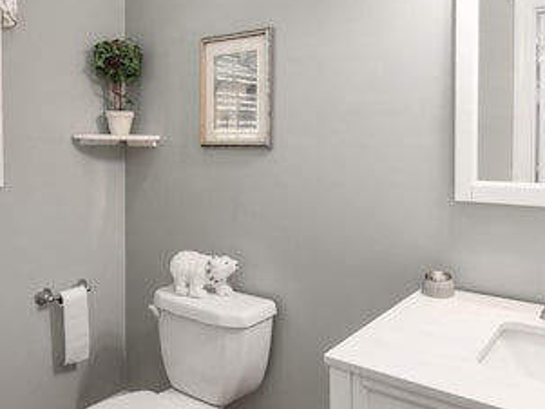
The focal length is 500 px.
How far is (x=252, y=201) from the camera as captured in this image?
72.5 inches

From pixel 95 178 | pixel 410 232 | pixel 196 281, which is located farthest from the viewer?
pixel 95 178

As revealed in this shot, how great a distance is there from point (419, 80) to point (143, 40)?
1255 millimetres

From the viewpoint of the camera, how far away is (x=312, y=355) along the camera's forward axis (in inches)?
68.7

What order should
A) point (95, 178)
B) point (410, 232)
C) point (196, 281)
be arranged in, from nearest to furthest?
point (410, 232) < point (196, 281) < point (95, 178)

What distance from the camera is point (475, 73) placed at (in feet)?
4.22

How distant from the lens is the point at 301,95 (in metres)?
1.66

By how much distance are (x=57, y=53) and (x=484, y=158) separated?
163 cm

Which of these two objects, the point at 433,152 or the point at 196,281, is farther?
the point at 196,281

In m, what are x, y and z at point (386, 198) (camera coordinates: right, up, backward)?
(0.35, 0.02, -1.51)

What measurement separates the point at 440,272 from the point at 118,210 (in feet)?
4.78

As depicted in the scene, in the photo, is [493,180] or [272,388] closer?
[493,180]

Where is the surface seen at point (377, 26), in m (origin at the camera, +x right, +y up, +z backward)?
(0.32, 0.54, -1.46)

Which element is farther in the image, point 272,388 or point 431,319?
point 272,388

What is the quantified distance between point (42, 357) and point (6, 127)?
2.95 ft

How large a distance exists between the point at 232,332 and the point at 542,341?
92 cm

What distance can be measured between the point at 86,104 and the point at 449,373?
175 cm

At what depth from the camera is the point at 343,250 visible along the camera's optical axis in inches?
64.0

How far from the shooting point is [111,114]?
2077mm

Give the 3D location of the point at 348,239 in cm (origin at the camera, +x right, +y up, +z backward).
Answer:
(25, -11, -161)

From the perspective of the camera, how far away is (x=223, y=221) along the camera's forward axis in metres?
1.94

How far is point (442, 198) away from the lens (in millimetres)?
1404

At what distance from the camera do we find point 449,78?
1.35 metres
